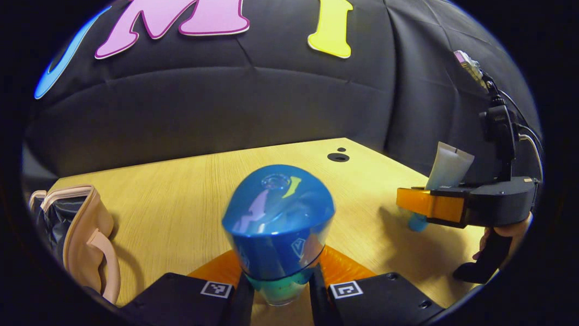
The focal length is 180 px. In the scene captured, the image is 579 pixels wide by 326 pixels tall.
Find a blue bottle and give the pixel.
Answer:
(278,224)

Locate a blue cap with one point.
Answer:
(417, 223)

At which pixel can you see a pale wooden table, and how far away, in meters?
[179, 202], 0.250 meters

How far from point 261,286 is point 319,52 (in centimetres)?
50.5

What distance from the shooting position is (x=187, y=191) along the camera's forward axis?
0.279 meters

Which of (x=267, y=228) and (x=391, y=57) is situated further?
(x=391, y=57)

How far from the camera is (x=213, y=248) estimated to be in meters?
0.179

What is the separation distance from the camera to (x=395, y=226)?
21.0 centimetres

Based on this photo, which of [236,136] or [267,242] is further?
[236,136]

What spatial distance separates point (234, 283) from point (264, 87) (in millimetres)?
399

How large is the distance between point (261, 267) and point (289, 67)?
1.390 feet

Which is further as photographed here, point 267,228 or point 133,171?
point 133,171

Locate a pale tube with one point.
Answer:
(448,167)

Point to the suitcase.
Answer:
(84, 235)

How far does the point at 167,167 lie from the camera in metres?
0.346

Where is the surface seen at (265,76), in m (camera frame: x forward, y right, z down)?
(0.348, -0.052, -0.220)

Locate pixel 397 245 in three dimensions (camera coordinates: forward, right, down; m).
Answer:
(0.176, 0.146, 0.124)

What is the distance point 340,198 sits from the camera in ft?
0.919

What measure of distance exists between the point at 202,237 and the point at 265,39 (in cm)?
43.9

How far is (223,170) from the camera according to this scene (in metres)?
0.355

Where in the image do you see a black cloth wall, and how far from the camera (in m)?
[261,98], 0.377 m

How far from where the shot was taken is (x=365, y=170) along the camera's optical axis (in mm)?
368

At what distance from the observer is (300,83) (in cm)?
39.3
